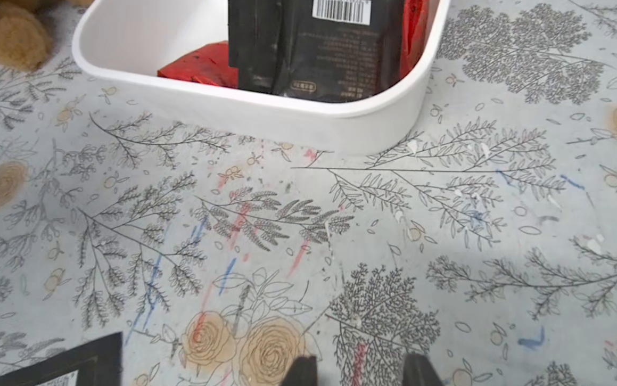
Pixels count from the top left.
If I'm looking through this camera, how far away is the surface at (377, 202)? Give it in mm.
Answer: 221 millimeters
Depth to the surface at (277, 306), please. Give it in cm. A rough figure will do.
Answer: 21 centimeters
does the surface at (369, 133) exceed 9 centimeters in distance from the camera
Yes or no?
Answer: Yes
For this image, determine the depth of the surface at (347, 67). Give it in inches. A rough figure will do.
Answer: 8 inches
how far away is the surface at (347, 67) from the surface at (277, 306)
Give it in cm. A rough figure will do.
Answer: 14 centimeters
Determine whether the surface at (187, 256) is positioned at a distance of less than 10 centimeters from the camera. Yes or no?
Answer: No
